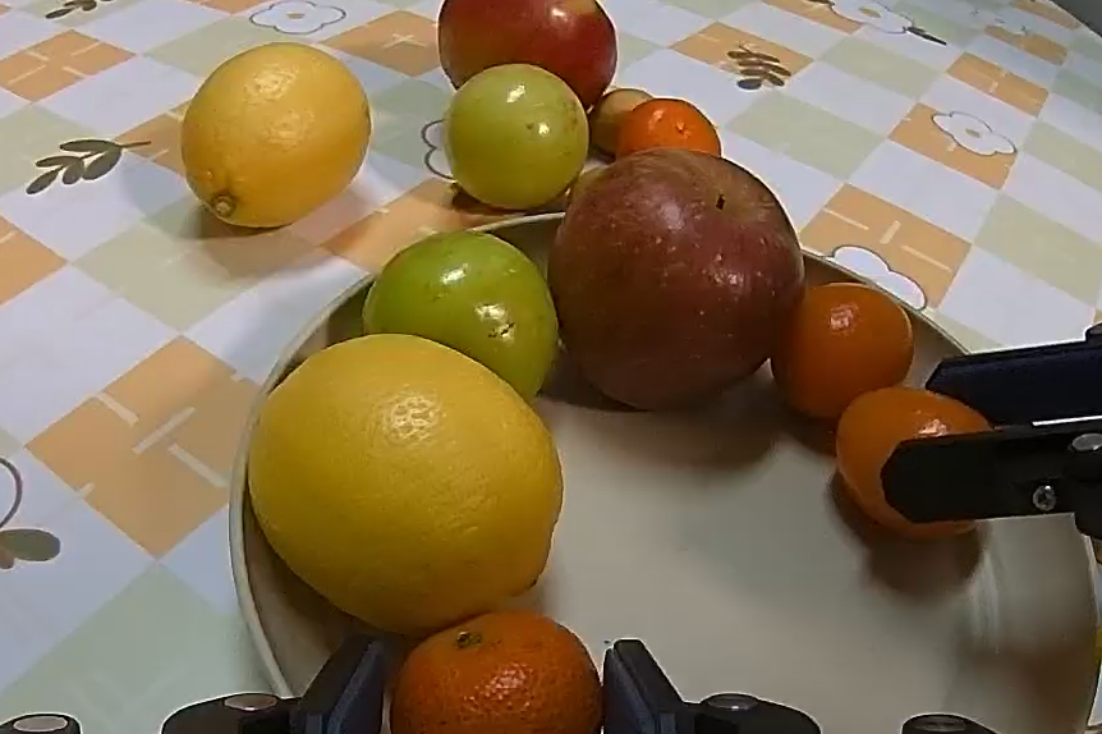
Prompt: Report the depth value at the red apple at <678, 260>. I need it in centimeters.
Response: Approx. 20.6 centimeters.

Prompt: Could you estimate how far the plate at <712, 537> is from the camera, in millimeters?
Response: Approx. 218 millimeters.

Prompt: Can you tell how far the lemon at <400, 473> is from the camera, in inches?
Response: Approx. 6.3 inches.

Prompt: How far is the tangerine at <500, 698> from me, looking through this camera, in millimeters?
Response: Approx. 142 millimeters.

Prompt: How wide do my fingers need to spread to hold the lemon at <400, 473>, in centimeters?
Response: Approx. 5.7 centimeters.

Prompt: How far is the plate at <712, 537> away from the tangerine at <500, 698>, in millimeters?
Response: Approx. 92 millimeters.

